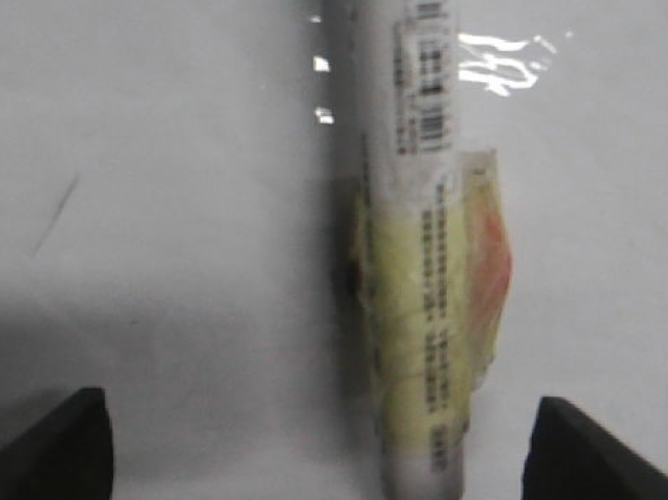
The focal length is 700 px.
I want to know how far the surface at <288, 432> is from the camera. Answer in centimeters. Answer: roughly 14.6 cm
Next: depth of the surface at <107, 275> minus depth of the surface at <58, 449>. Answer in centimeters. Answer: roughly 4.0 cm
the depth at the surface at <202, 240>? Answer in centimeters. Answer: roughly 13.0 cm
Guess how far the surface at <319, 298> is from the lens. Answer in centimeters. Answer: roughly 13.6 cm
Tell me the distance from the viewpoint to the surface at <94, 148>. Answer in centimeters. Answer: roughly 12.2 cm
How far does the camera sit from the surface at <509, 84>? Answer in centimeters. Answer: roughly 12.6 cm
